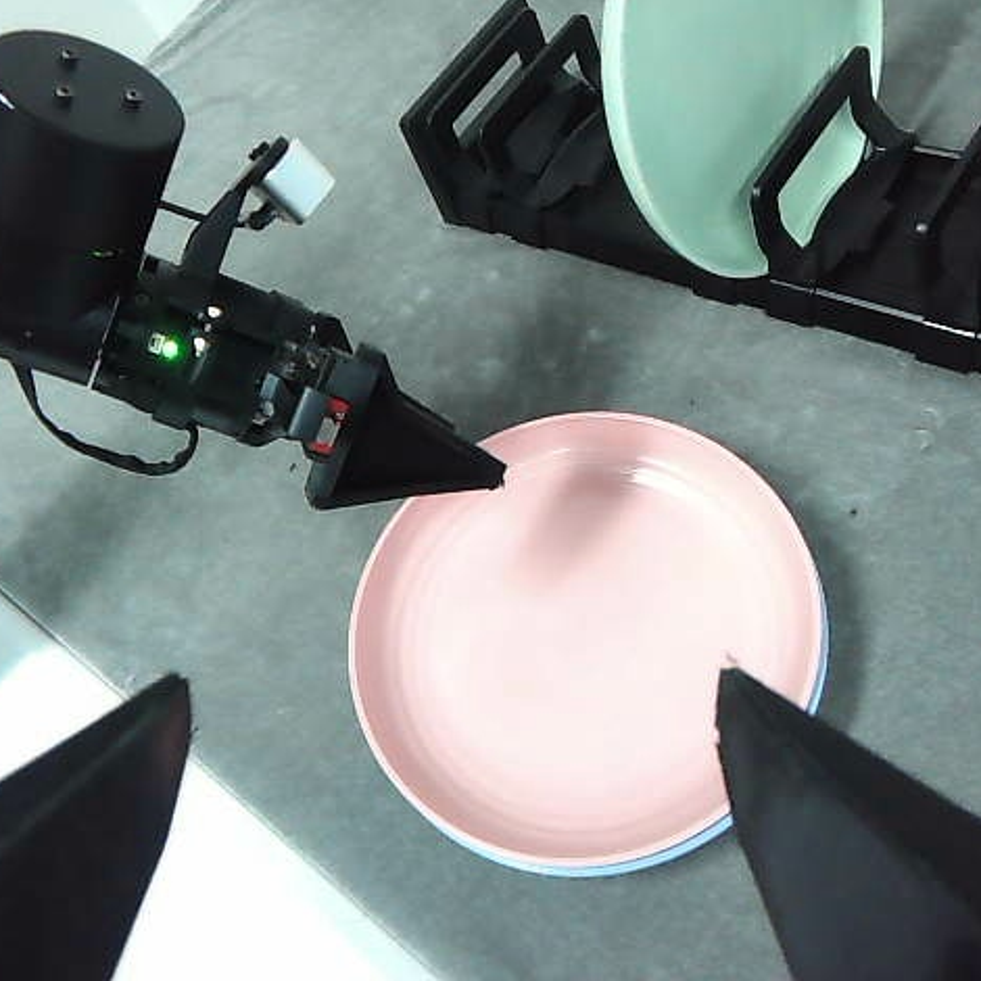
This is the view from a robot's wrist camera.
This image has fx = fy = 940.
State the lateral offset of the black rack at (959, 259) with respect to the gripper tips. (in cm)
22.7 centimeters to the right
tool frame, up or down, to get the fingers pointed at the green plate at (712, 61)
up
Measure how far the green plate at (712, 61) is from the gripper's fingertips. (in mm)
398 millimeters
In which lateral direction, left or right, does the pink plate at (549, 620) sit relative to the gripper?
right
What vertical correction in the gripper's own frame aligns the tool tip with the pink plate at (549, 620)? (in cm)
14.5 centimeters down
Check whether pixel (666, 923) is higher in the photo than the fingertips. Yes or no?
no
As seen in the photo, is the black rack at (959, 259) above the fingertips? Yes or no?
yes
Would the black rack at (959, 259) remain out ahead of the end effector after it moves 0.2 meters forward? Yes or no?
yes
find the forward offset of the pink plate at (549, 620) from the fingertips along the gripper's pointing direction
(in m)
0.273 meters
